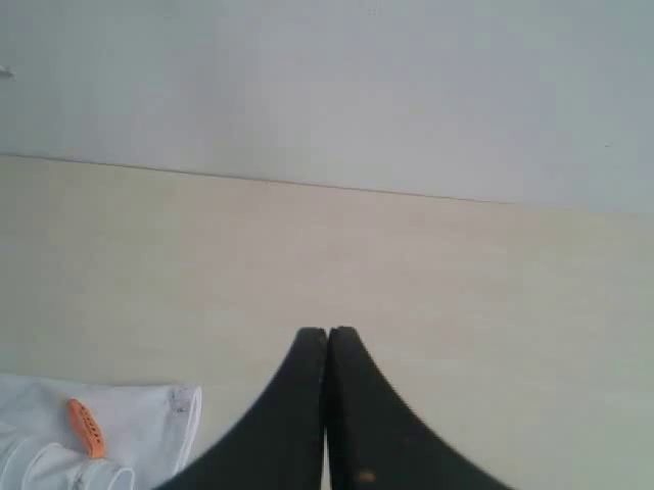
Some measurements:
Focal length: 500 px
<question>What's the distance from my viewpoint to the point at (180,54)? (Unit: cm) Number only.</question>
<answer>39.7</answer>
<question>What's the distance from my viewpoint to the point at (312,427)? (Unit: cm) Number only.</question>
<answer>7.6</answer>
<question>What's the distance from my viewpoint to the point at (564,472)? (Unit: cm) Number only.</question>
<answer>33.5</answer>
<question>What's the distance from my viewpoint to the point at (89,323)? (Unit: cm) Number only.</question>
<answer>45.5</answer>
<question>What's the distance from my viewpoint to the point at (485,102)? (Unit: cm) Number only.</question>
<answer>36.0</answer>
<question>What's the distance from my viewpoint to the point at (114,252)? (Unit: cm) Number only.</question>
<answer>50.0</answer>
